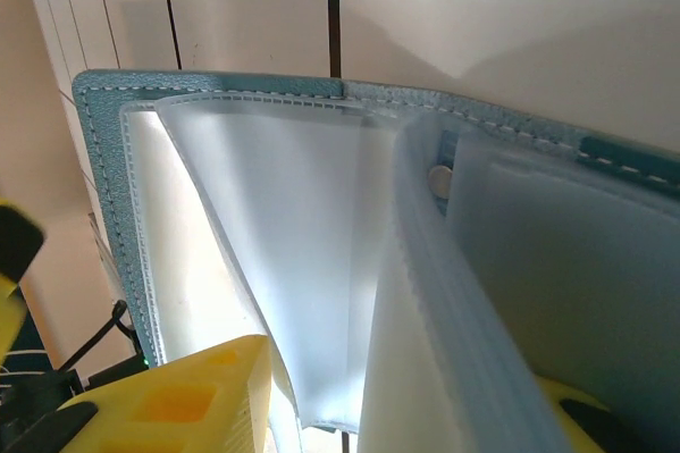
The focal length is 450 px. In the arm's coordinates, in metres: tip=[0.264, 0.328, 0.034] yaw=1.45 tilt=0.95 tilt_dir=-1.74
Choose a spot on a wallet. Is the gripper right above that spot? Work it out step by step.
Wallet: pixel (431, 249)
Where the gripper would land: (401, 314)
Error right in the picture ≈ 0.018 m
Error up in the picture ≈ 0.032 m
Picture right, in the arm's axes = (cos(yaw), sin(yaw)) = (cos(1.45), sin(1.45)) = (0.121, 0.993)
Picture up, in the arm's axes = (-sin(yaw), cos(yaw)) = (-0.993, 0.121)
Move = error right · picture right + error up · picture up = 0.018 · (0.121, 0.993) + 0.032 · (-0.993, 0.121) = (-0.030, 0.022) m
Goal = tip + move = (0.264, 0.328) + (-0.030, 0.022) = (0.234, 0.350) m
Length of the move = √((-0.030)² + 0.022²) = 0.037 m
Lined up (within 0.02 m)? 0.037 ≥ 0.02, so no
